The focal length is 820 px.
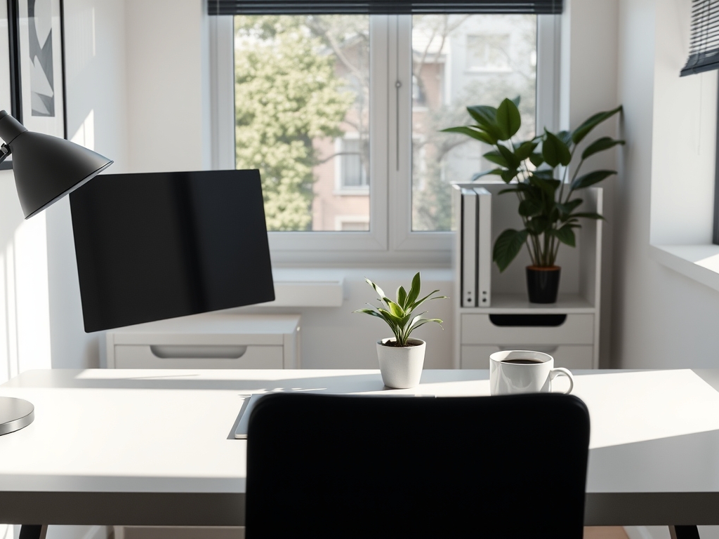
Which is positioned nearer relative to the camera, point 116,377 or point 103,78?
point 116,377

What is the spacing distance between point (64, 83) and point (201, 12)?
0.88 m

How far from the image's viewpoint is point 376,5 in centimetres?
322

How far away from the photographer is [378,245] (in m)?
3.40

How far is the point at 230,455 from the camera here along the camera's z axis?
134 cm

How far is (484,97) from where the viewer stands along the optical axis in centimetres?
333

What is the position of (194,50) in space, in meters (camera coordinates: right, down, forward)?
(-0.62, -0.83, 3.12)

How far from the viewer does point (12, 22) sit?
2057 millimetres

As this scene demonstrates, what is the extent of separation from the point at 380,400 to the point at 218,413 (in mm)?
731

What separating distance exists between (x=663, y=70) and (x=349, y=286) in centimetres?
133

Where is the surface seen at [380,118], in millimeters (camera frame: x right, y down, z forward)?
(87, -611, 3327)

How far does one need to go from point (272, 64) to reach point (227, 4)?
0.29 m

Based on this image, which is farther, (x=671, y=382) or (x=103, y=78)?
(x=103, y=78)

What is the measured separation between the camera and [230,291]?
5.89ft

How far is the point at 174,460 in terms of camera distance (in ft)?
4.32

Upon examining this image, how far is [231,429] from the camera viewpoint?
1468 mm

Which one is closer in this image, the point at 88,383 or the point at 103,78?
the point at 88,383

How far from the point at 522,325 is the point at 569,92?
2.93 ft

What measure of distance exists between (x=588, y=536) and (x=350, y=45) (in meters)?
2.05

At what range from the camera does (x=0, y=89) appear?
6.58 ft

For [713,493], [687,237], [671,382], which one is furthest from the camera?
[687,237]

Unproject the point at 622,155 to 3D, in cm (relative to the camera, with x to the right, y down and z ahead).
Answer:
(94, -41, 295)

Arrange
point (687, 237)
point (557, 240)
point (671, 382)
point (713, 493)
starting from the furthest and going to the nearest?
1. point (557, 240)
2. point (687, 237)
3. point (671, 382)
4. point (713, 493)
